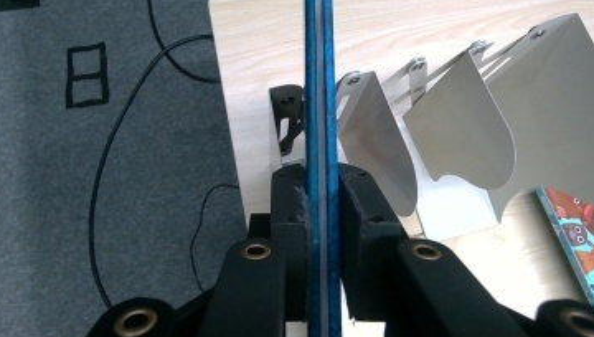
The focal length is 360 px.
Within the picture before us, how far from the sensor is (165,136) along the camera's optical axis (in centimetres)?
104.9

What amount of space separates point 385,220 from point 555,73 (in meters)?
0.284

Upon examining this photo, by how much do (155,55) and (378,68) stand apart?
35.51 inches

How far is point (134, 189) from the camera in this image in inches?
39.49

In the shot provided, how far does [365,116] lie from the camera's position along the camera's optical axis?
28.9 centimetres

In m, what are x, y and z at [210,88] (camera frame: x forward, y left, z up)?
(1.098, 0.267, 0.247)

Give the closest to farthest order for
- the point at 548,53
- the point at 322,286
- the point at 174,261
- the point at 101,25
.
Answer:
the point at 322,286 → the point at 548,53 → the point at 174,261 → the point at 101,25

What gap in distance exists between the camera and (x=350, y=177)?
9.4 centimetres

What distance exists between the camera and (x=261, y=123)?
0.397 metres

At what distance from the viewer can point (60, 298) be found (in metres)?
0.916

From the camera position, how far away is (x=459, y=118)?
0.967 ft

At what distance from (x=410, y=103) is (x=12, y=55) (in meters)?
1.256

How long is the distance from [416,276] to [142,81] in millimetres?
1170

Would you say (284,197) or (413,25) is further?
(413,25)

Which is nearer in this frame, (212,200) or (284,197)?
(284,197)

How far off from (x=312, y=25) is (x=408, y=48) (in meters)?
0.385

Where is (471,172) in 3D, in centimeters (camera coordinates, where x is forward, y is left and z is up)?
(30.0, -14.4, -0.3)

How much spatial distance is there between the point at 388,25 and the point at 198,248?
766 millimetres

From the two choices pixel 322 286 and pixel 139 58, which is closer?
pixel 322 286

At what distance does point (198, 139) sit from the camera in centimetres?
105.4

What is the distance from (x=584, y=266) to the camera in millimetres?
353

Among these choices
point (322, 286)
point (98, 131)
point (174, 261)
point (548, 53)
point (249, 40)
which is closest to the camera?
point (322, 286)

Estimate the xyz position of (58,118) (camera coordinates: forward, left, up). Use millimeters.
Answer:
(1036, 707, 149)
